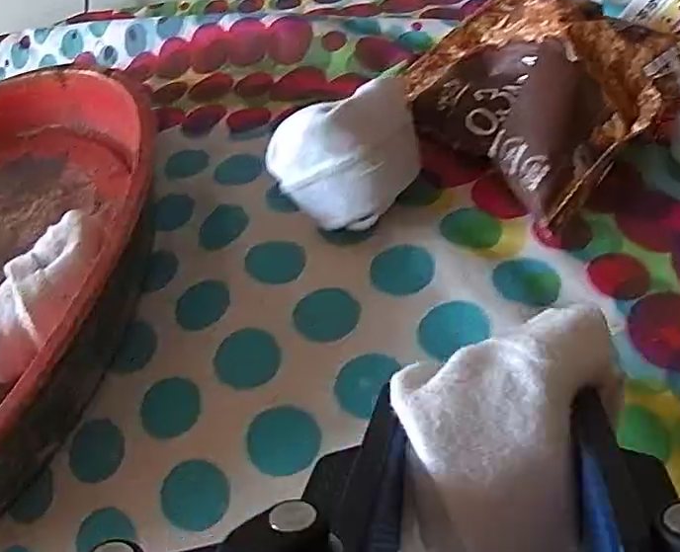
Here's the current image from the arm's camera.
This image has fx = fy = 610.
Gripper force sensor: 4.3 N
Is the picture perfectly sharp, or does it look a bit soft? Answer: It looks a bit soft, with fine details slightly blurred.
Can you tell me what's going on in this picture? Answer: A gripper holds a piece of white fabric over a colourful tablecloth, with another bundle of white fabric, a crumpled brown bag and a red tray with more white fabric in it nearby.
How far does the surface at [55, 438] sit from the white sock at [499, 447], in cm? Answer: roughly 16 cm
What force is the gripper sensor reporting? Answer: 4.3 N
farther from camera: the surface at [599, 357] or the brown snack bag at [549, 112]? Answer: the brown snack bag at [549, 112]
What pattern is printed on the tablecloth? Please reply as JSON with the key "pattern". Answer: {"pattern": "polka dots"}
